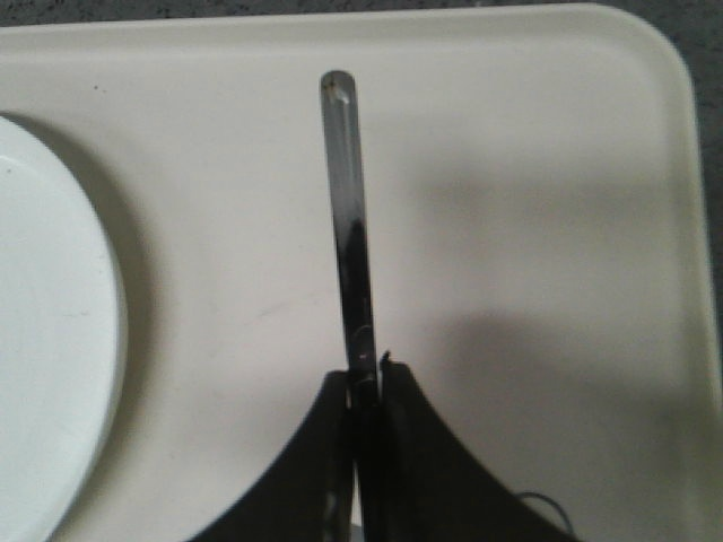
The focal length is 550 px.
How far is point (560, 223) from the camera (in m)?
0.187
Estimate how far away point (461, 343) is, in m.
0.184
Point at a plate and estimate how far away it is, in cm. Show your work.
Pixel: (61, 299)
Opposite edges: (62, 164), (62, 517)
Size in the image = 517 - 164 = 353 px
Physical size ≈ 12.0 cm
Distance from the camera = focal length · physical size / size in the image = 550 · 12.0 / 353 = 18.7 cm
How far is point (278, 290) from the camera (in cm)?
19.6
